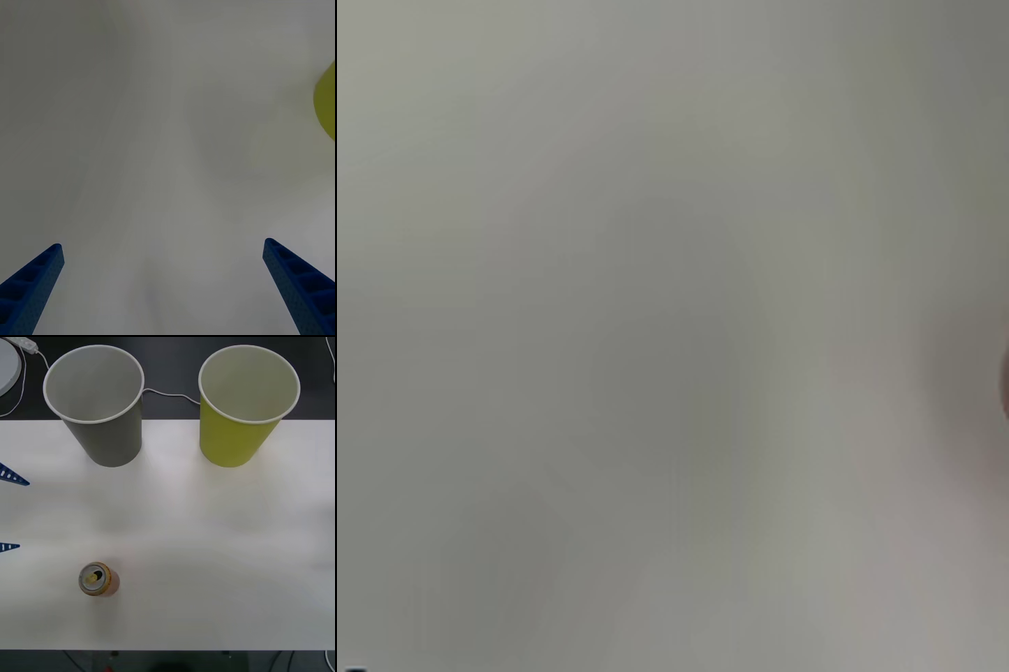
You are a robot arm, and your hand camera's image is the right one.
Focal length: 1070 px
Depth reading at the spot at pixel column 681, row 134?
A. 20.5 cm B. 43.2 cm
B. 43.2 cm
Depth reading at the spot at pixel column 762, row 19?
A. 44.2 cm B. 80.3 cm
A. 44.2 cm
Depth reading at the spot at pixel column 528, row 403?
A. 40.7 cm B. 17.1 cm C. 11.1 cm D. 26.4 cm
A. 40.7 cm
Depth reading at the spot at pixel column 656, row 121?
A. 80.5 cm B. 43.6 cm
B. 43.6 cm
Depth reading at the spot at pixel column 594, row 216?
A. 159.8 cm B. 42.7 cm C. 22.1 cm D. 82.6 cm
B. 42.7 cm
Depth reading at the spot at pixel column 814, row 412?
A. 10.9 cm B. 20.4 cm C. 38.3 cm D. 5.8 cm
C. 38.3 cm
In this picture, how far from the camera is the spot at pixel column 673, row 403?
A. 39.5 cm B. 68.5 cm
A. 39.5 cm
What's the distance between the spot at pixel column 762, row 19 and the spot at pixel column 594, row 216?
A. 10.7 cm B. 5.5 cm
A. 10.7 cm
